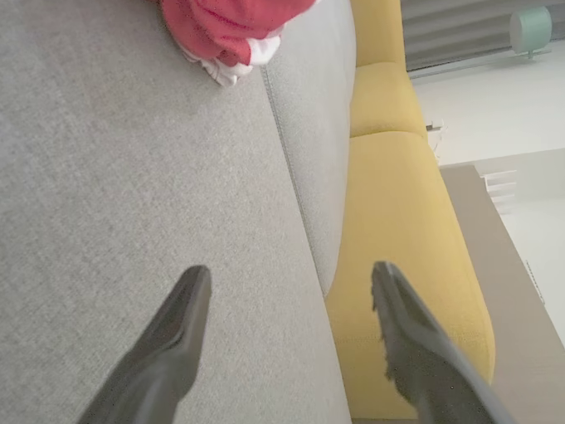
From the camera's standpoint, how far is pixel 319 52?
0.942m

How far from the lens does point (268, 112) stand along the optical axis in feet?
1.428

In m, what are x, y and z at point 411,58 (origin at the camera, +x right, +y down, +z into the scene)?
(1.125, -1.333, 3.599)

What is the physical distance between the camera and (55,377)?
0.474 feet

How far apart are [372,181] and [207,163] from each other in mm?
1156

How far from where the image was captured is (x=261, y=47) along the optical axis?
0.825 ft

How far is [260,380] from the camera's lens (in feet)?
0.973

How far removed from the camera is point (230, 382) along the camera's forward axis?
25.4cm

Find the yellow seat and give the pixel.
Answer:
[405, 256]

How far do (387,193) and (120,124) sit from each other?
3.805 feet

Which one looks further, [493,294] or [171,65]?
[493,294]

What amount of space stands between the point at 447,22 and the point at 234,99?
3.695 metres

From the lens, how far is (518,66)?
3030 millimetres

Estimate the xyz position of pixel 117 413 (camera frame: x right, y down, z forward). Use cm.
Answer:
(-2.6, 3.2, 6.3)

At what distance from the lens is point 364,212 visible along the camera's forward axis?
1.205 metres

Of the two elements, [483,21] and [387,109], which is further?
[483,21]

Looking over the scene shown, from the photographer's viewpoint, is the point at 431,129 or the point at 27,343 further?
the point at 431,129

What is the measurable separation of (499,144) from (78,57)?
88.05 inches
